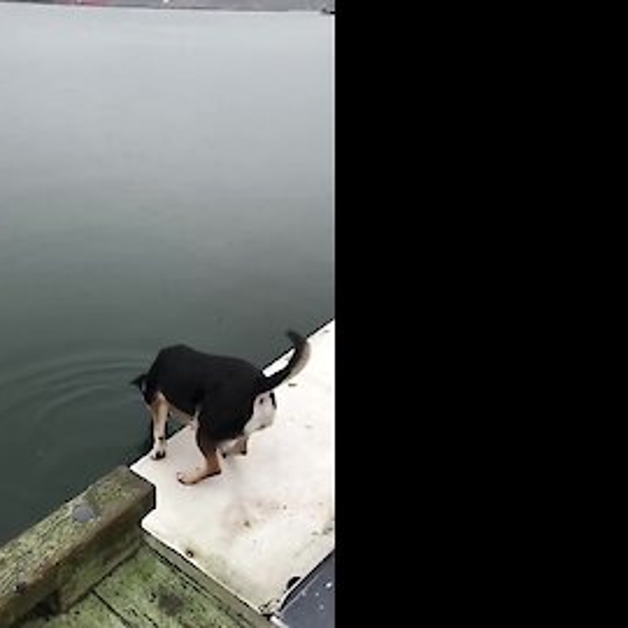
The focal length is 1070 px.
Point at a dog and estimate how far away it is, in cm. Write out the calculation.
Location: (212, 398)
Endpoints: (152, 417), (308, 361)
Size in the image = √((308 − 152)² + (417 − 361)²) = 166 px
Actual size ≈ 55.0 cm
Depth = focal length × actual size / size in the image = 1070 × 55.0 / 166 = 354.5 cm
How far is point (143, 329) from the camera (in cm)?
490.5
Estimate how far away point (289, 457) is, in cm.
385.3
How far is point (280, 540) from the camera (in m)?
3.475
